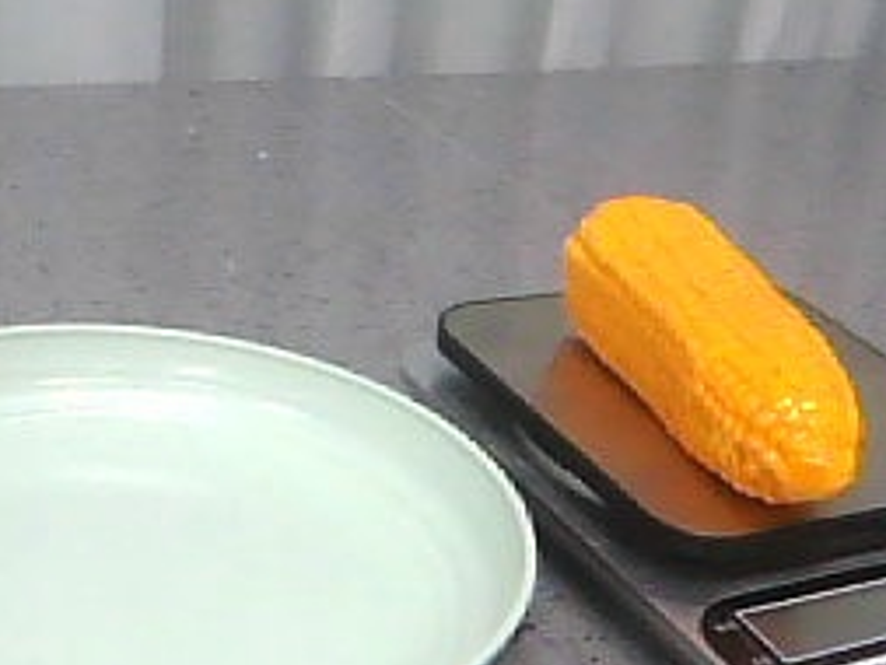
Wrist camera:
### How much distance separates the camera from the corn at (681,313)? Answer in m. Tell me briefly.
The distance from the camera to the corn at (681,313) is 0.45 m.

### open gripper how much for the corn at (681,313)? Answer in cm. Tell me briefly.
A grasp on the corn at (681,313) requires a jaw opening of about 5 cm.

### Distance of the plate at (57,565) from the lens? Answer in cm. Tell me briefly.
The plate at (57,565) appears at a camera distance of 42 cm.

